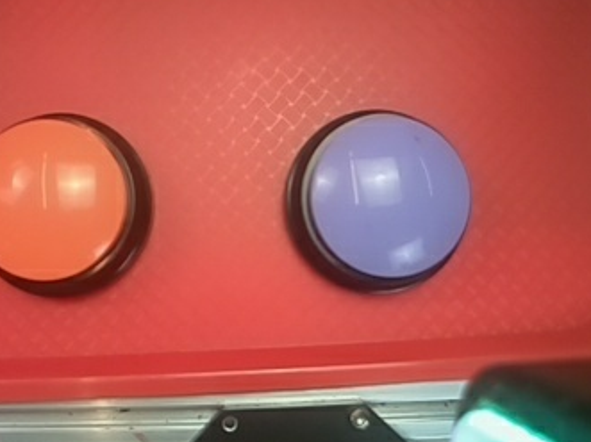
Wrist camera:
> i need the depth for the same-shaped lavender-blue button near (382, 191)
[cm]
Roughly 26.9 centimetres.
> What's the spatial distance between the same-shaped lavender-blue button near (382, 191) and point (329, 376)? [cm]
Roughly 9.0 centimetres.
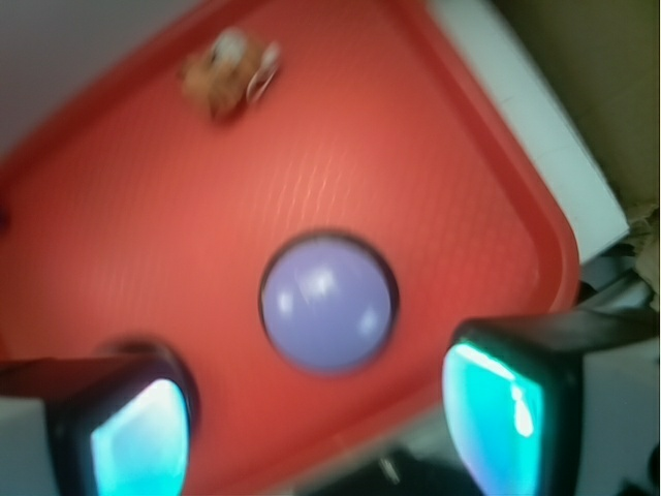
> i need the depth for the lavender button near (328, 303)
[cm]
Roughly 19.4 centimetres.
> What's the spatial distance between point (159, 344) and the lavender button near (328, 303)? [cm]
Roughly 12.8 centimetres.
